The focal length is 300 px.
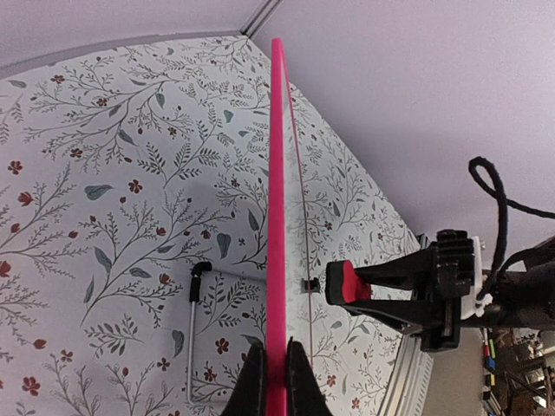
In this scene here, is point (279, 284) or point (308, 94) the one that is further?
point (308, 94)

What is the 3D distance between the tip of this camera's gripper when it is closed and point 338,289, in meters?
0.148

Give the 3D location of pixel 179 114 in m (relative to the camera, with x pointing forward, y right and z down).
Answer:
(0.403, -0.139, -0.130)

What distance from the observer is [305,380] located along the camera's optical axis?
0.225ft

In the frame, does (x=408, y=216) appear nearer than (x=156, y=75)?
No

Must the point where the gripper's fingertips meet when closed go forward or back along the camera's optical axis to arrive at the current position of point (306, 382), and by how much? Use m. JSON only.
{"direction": "back", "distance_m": 0.026}

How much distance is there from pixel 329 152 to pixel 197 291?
1.397 feet

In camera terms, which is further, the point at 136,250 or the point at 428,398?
the point at 428,398

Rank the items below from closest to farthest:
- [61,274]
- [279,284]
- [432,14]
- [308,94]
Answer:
[279,284] < [61,274] < [432,14] < [308,94]

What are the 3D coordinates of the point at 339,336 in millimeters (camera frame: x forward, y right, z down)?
(392, 93, 192)

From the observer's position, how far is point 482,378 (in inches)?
25.25

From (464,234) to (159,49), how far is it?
51.6 centimetres

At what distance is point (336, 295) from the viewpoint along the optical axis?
0.231m

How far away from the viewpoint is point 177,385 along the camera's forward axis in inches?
9.36

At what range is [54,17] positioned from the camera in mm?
260

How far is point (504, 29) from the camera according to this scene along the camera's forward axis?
1.365ft

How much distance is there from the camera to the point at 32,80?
0.269m

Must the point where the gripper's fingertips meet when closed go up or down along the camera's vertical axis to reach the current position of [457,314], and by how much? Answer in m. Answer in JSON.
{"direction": "down", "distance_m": 0.036}

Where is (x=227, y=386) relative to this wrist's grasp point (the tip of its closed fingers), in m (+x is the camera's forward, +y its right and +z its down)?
(0.173, -0.050, 0.139)

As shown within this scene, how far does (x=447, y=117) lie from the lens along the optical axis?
1.906 feet

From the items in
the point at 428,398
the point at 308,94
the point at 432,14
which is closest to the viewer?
the point at 428,398

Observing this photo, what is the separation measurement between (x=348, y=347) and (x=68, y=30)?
0.614 m

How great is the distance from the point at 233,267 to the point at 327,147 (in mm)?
374

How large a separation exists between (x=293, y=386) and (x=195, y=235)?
285mm

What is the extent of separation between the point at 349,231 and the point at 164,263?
1.122 feet

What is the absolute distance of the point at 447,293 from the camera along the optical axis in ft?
0.558

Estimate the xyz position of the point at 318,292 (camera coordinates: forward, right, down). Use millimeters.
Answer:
(409, 63, 127)
